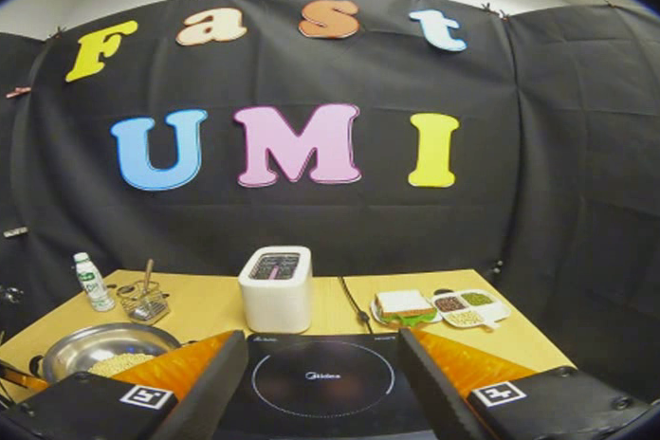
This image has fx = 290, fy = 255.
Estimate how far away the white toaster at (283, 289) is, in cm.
50.5
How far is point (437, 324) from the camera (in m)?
0.500
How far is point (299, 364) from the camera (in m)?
0.370
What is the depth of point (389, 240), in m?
0.812
